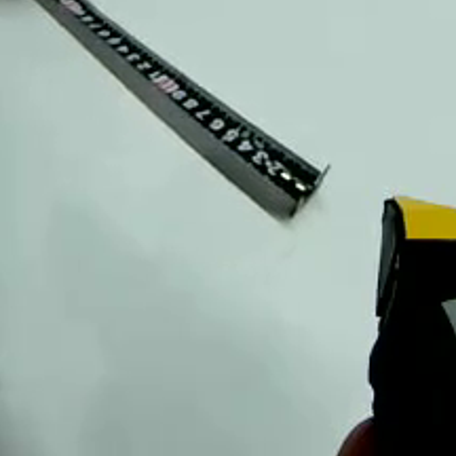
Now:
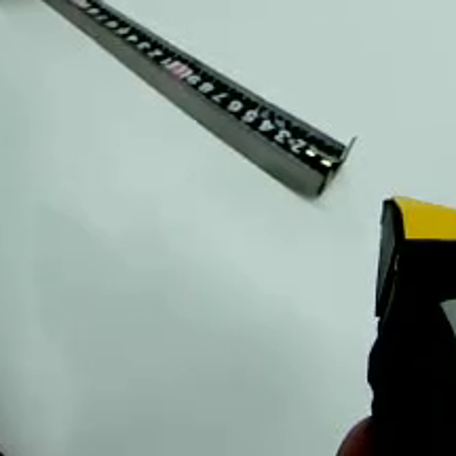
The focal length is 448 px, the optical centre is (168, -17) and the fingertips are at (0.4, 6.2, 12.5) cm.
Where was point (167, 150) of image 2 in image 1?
[149, 164]
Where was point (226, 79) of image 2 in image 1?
[211, 96]
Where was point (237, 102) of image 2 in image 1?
[219, 120]
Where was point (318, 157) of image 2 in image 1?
[292, 181]
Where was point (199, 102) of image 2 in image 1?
[183, 118]
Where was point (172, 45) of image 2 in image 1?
[160, 58]
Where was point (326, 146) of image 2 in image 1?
[301, 171]
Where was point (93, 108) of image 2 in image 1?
[82, 117]
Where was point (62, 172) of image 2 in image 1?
[49, 178]
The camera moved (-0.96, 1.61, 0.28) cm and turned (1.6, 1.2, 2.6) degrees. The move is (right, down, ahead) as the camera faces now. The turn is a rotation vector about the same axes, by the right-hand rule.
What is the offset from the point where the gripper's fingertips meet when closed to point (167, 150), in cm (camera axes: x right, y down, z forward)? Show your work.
In image 1: (149, 164)
Lens distortion: too large to triangulate
Depth by eye ≈ 21.1 cm
Right of the camera ≈ 0.0 cm
Down from the camera ≈ 8.3 cm
Offset = (right, down, depth) - fingertips = (0.0, 8.3, 21.1) - (0.4, 6.2, 12.5) = (-0.4, 2.1, 8.6) cm
Would the fingertips close on that exact spot? no
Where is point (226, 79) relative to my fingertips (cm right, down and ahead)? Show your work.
In image 1: (211, 96)
Lens distortion: small
Corrected for the turn = (211, 96) rotated by (-1.6, -1.2, -2.6) degrees = (207, 107)
Parallax in y = 107 - 79 = 28 px
Pixels from centre = 107 - (-17) = 124 px
Depth = (focal length · move down - pixels from centre · move ahead) / parallax = (448 · 1.61 - 124 · 0.28) / 28 = (721.28 - 34.72) / 28 = 686.56 / 28 = 24.5 cm
Right of the camera ≈ 3.3 cm
Down from the camera ≈ 5.4 cm
Offset = (right, down, depth) - fingertips = (3.3, 5.4, 24.5) - (0.4, 6.2, 12.5) = (2.9, -0.8, 12.0) cm
Would the fingertips close on that exact spot? no
